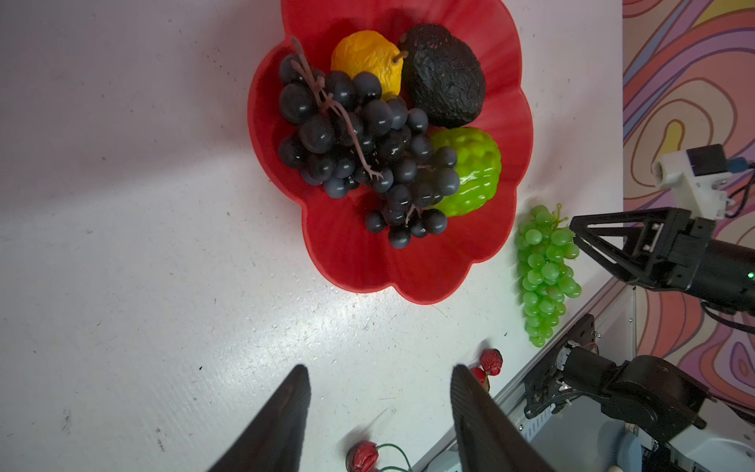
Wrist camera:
Query: Can you confirm whether the avocado seen at column 441, row 74 is wider than 180 millimeters? (Y/N)
Result: N
Query: The bumpy lime-green fruit seen at column 478, row 168 stays where it is. Does the fruit bowl seen at column 355, row 258 need to be moved left or right to reach it?
Result: Right
Query: Work out the camera-relative left/right, up/down and forward/back move that takes the avocado seen at column 441, row 74 to the spot where the fruit bowl seen at column 355, row 258 is.
Result: Left by 65 millimeters / down by 128 millimeters / forward by 6 millimeters
Query: Is the avocado seen at column 441, row 74 down or up from the bumpy lime-green fruit seen at column 478, row 168 as it appears in the image?
Result: Up
